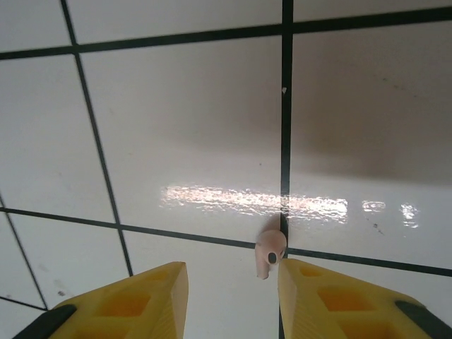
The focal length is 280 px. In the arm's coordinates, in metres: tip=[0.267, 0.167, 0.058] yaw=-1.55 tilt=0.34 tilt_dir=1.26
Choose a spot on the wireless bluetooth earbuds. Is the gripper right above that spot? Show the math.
Wireless bluetooth earbuds: pixel (270, 253)
Where the gripper would land: (261, 210)
Offset right in the picture ~ 0.007 m
Offset up in the picture ~ -0.013 m
Picture right, in the arm's axes = (cos(yaw), sin(yaw)) = (cos(-1.55), sin(-1.55)) = (0.021, -1.000)
Picture up, in the arm's axes = (-sin(yaw), cos(yaw)) = (1.000, 0.021)
Move = offset right * picture right + offset up * picture up = 0.007 * (0.021, -1.000) + (-0.013) * (1.000, 0.021) = (-0.013, -0.007) m
Goal = tip + move = (0.267, 0.167) + (-0.013, -0.007) = (0.254, 0.160) m
Distance to move = sqrt((-0.013)**2 + (-0.007)**2) = 0.015 m
Lined up (within 0.02 m)? 0.015 < 0.02, so yes
